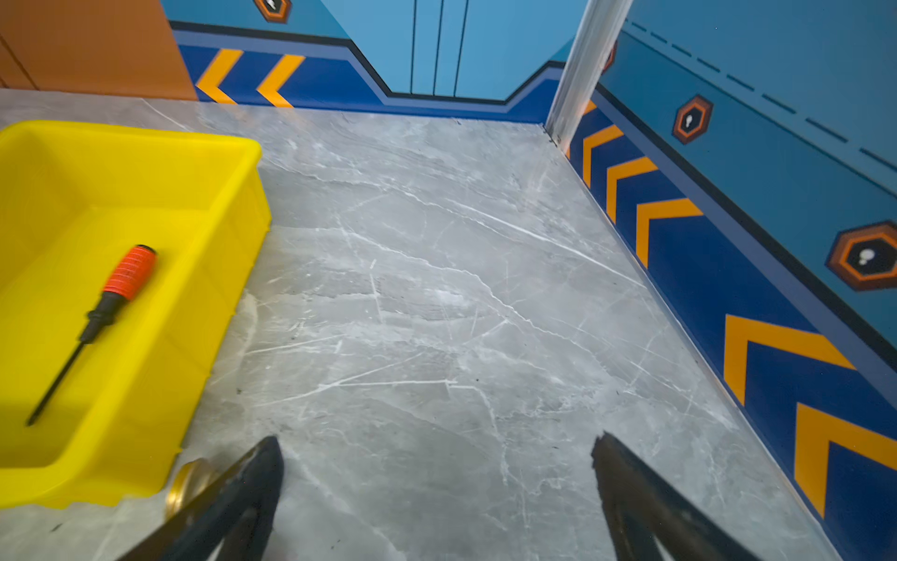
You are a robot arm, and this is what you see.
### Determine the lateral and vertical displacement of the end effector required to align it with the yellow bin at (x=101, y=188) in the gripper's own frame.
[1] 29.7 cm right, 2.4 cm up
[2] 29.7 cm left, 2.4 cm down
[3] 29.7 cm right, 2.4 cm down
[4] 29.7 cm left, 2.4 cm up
4

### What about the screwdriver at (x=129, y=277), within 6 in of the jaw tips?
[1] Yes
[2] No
2

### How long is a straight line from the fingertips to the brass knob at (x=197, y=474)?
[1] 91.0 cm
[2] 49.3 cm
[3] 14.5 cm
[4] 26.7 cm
3

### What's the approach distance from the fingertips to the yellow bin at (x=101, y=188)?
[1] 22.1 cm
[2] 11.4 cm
1

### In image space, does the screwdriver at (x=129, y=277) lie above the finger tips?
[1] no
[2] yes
2

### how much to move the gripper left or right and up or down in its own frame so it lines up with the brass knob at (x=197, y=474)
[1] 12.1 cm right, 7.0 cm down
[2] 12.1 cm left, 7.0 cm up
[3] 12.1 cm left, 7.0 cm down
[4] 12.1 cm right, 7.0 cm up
3

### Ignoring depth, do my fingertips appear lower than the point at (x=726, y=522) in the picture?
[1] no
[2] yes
1

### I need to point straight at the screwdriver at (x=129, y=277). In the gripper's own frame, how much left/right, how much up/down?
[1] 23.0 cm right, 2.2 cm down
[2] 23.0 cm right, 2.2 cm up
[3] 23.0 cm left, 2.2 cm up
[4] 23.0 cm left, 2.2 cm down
4

